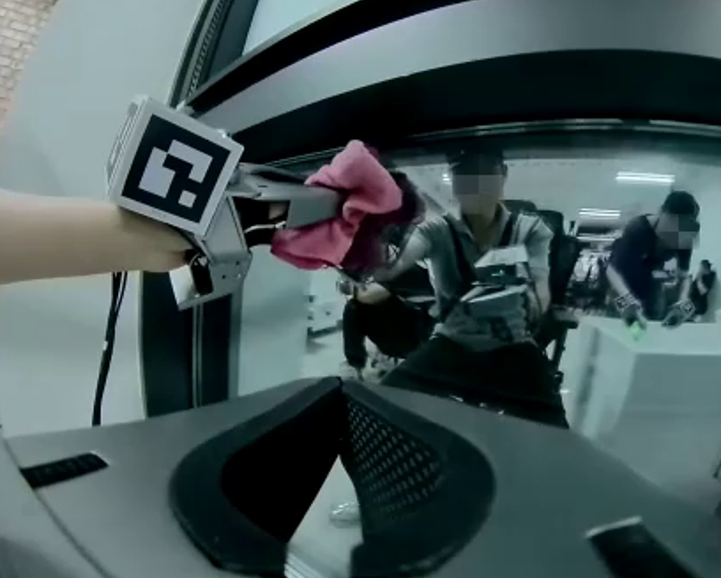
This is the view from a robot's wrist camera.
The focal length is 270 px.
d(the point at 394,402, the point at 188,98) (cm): 45.1
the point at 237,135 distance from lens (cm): 24.0
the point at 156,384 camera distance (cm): 39.7
